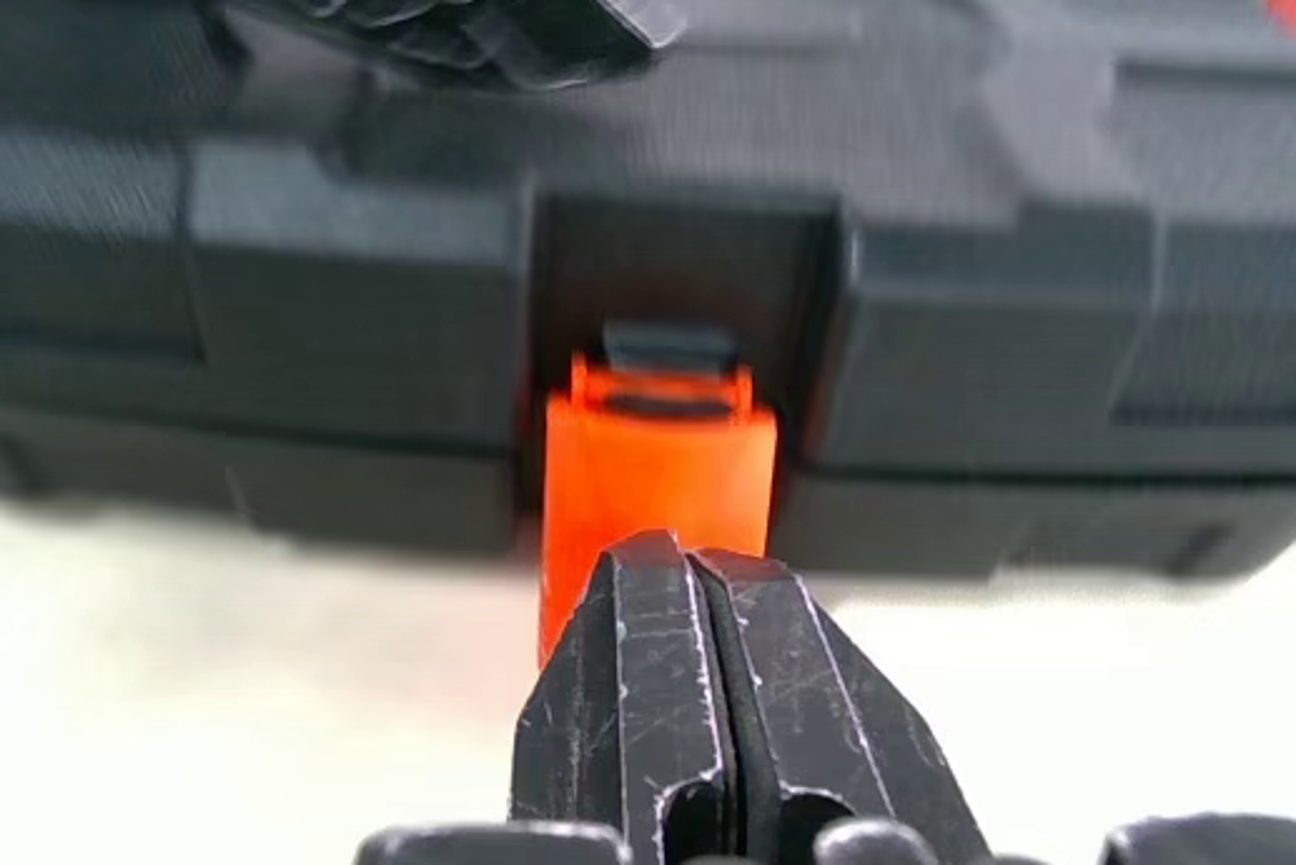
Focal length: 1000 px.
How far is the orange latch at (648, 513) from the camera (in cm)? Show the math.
True span ≈ 2.5 cm
Opposite edges: (544, 510), (765, 517)
Span in the image = √((765 − 544)² + (517 − 510)²) = 221 px
Distance = focal length × true span ÷ span in the image = 1000 × 2.5 ÷ 221 = 11.3 cm
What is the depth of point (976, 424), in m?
0.130
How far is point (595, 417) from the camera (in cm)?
11.1
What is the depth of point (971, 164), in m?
0.123
